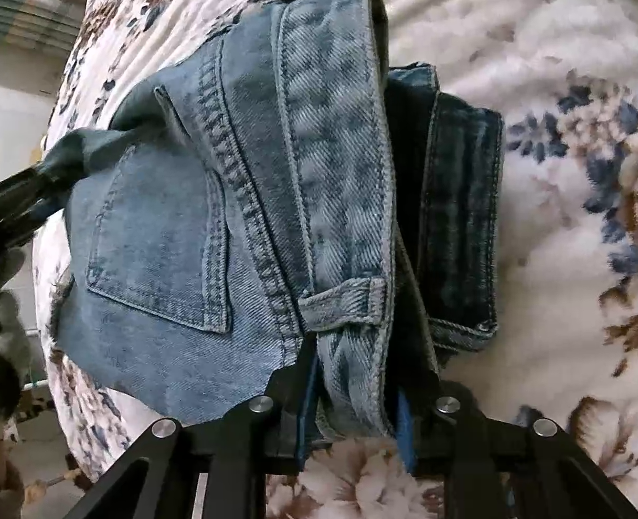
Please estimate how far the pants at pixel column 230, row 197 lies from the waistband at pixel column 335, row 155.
2.1 inches

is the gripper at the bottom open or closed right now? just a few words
partly open, with a gap

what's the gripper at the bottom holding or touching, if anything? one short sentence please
it has the waistband of the denim garment between its jaws.

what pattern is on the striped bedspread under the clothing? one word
floral

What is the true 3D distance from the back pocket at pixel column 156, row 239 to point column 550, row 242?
8.5 inches

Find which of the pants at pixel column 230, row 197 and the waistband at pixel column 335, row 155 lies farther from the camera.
the pants

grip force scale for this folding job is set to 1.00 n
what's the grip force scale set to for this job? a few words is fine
1.00 n

